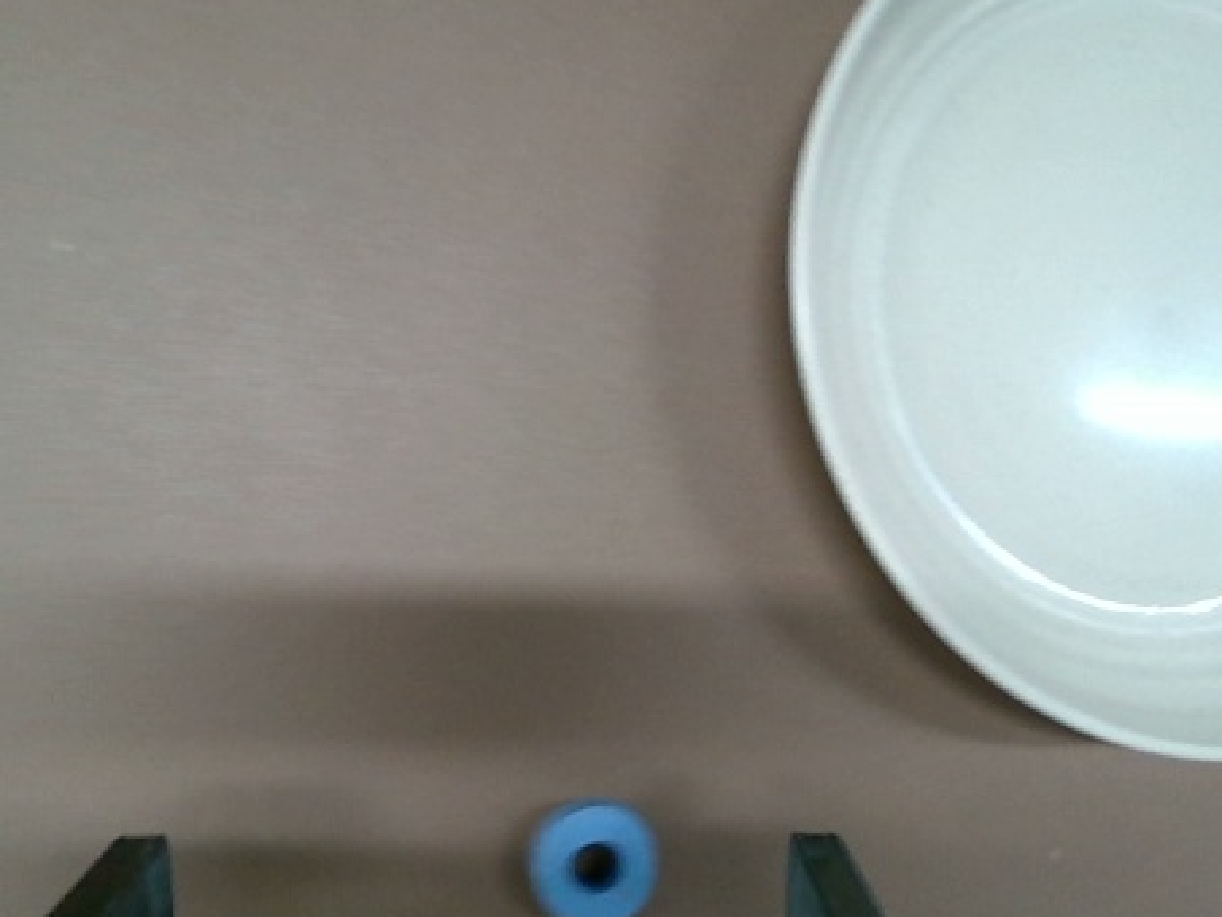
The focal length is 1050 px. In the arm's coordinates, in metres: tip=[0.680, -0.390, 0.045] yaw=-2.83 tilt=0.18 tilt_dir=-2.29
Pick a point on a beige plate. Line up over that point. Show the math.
Beige plate: pixel (1107, 289)
Going straight down, the gripper lands at: (460, 762)
Offset right in the image ≈ 0.151 m
Offset up in the image ≈ 0.100 m
Image right, in the arm's axes = (cos(yaw), sin(yaw)) = (cos(-2.83), sin(-2.83)) = (-0.952, -0.307)
Image up, in the arm's axes = (-sin(yaw), cos(yaw)) = (0.307, -0.952)
Move = offset right × image right + offset up × image up = 0.151 × (-0.952, -0.307) + 0.100 × (0.307, -0.952) = (-0.113, -0.142) m
New position = tip + move = (0.680, -0.390) + (-0.113, -0.142) = (0.567, -0.532) m
Distance to move = √((-0.113)² + (-0.142)²) = 0.181 m
Lined up before moving (within 0.02 m)? 0.181 ≥ 0.02, so no
